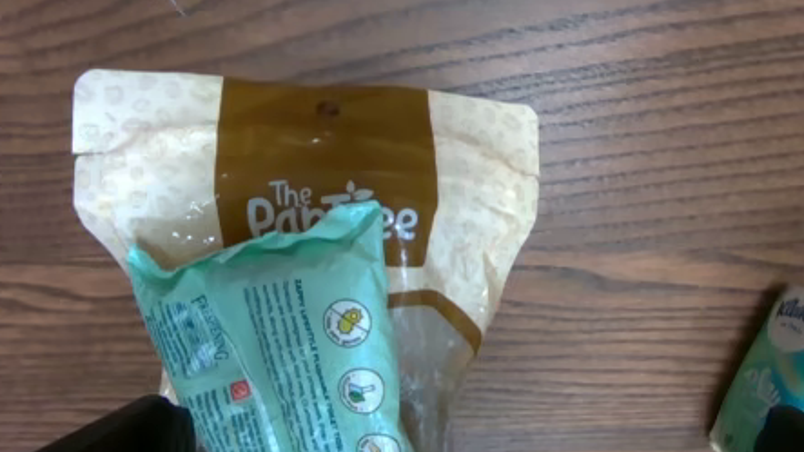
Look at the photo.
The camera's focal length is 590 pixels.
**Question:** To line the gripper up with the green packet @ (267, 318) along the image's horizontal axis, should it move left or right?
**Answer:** left

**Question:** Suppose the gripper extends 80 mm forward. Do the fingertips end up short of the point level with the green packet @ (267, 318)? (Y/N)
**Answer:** N

